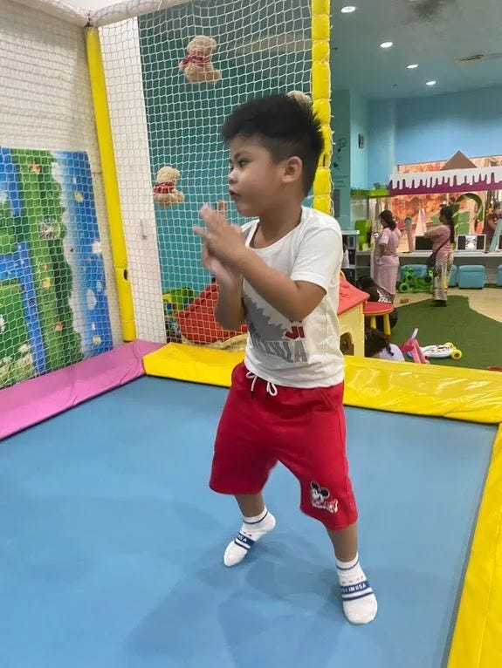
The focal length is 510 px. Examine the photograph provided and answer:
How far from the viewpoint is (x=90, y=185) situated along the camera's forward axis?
2.87 m

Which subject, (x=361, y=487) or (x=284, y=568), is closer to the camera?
(x=284, y=568)

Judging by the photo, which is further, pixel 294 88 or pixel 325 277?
pixel 294 88

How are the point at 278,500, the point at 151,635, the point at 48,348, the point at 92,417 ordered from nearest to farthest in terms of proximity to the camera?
the point at 151,635 < the point at 278,500 < the point at 92,417 < the point at 48,348

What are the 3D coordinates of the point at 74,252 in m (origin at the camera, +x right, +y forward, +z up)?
(-0.96, 2.80, 0.45)

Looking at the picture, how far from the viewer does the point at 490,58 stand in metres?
6.44

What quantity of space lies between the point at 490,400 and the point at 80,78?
2.60m

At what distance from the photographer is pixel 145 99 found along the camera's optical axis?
2887mm

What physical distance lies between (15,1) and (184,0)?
781 mm

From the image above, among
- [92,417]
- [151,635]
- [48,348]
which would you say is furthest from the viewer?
[48,348]

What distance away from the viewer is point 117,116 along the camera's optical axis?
289 cm

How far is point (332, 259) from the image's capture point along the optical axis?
94 cm

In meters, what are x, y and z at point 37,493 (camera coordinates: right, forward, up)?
(-0.68, 1.64, -0.51)

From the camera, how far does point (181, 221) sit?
3.65m

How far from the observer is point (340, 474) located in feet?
3.42

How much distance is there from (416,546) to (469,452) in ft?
1.88

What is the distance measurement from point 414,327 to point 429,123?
519cm

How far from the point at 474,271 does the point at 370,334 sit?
4.48 m

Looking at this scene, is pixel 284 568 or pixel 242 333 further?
pixel 242 333

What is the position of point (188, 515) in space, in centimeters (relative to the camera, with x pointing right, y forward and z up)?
(-18, 150, -53)

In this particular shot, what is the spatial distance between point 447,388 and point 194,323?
4.65 feet

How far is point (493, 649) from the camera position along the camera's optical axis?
0.88 metres

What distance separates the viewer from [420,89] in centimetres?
790
